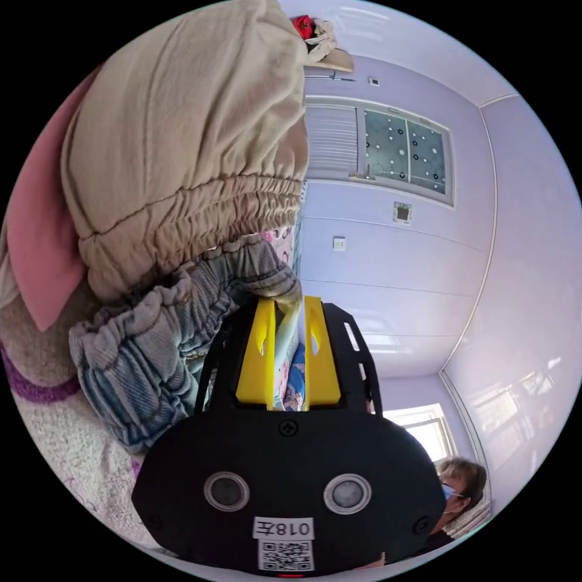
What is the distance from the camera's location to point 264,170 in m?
0.11

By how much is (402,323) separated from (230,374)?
192.5cm

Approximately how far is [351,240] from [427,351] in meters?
1.71

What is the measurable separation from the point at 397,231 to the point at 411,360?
1573mm

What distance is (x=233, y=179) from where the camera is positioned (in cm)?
9.0

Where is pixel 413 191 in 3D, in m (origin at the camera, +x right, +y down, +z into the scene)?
(1.034, -0.889, 1.090)

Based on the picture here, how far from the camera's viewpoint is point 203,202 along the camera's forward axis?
77 mm

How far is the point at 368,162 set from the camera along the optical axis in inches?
42.25

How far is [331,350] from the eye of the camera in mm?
81

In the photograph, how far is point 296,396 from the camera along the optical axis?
1139 mm

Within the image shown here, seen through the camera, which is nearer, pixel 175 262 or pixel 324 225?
pixel 175 262

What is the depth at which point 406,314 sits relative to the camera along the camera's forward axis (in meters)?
1.52

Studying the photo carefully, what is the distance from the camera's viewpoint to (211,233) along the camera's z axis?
0.313 feet

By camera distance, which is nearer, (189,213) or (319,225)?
(189,213)

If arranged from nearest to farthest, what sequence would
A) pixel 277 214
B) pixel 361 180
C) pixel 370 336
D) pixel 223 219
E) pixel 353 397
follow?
pixel 353 397 < pixel 223 219 < pixel 277 214 < pixel 361 180 < pixel 370 336

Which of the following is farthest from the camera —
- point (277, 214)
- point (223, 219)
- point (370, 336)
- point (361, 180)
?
point (370, 336)

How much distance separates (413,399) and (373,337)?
3.557 ft

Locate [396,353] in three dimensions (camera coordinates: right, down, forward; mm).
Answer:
(1209, 697, 1735)

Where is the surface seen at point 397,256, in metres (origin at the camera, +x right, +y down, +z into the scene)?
(0.913, -0.342, 1.322)

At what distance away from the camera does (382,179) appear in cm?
110.1

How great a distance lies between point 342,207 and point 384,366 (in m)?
1.85

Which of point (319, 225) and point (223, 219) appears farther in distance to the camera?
point (319, 225)

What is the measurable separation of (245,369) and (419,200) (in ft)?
5.70
